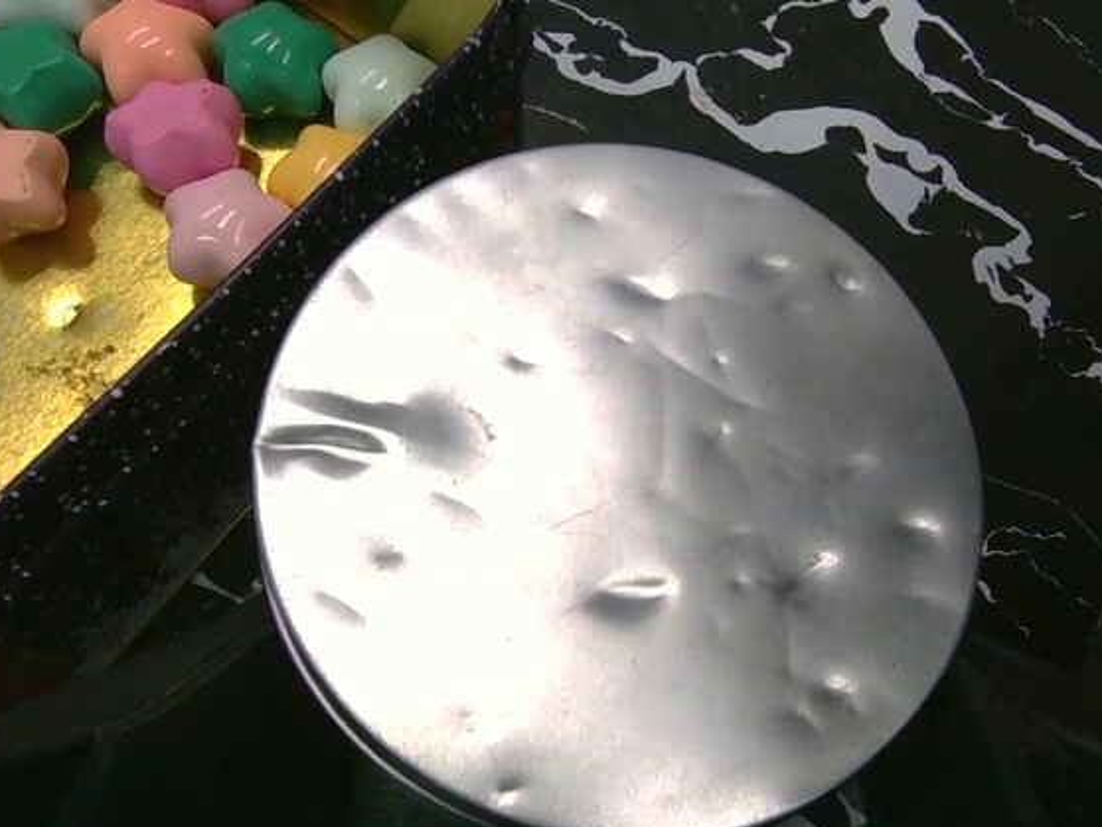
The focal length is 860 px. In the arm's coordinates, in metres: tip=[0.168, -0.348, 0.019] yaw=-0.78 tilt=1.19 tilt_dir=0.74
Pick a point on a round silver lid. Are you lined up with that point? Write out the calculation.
Round silver lid: pixel (615, 458)
Going straight down, the gripper lands at: (595, 583)
Offset right in the image: about -0.005 m (measured in the arm's xy plane; from this camera angle, the point appears right of the landing spot)
Offset up in the image: about 0.002 m
Image right, in the arm's axes = (cos(yaw), sin(yaw)) = (cos(-0.78), sin(-0.78)) = (0.711, -0.703)
Image up, in the arm's axes = (-sin(yaw), cos(yaw)) = (0.703, 0.711)
Move = offset right * image right + offset up * image up = -0.005 * (0.711, -0.703) + 0.002 * (0.703, 0.711) = (-0.002, 0.005) m
Goal = tip + move = (0.168, -0.348) + (-0.002, 0.005) = (0.166, -0.343) m
Length of the move = sqrt((-0.002)^2 + 0.005^2) = 0.005 m
Lined up (within 0.02 m)? 0.005 < 0.02, so yes
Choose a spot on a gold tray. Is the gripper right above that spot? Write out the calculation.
Gold tray: pixel (16, 324)
Going straight down, the gripper lands at: (595, 583)
Offset right in the image: about -0.107 m
Offset up in the image: about 0.046 m
Image right, in the arm's axes = (cos(yaw), sin(yaw)) = (cos(-0.78), sin(-0.78)) = (0.711, -0.703)
Image up, in the arm's axes = (-sin(yaw), cos(yaw)) = (0.703, 0.711)
Move = offset right * image right + offset up * image up = -0.107 * (0.711, -0.703) + 0.046 * (0.703, 0.711) = (-0.044, 0.108) m
Goal = tip + move = (0.168, -0.348) + (-0.044, 0.108) = (0.124, -0.240) m
Length of the move = sqrt((-0.044)^2 + 0.108^2) = 0.117 m
Lined up (within 0.02 m)? 0.117 >= 0.02, so no
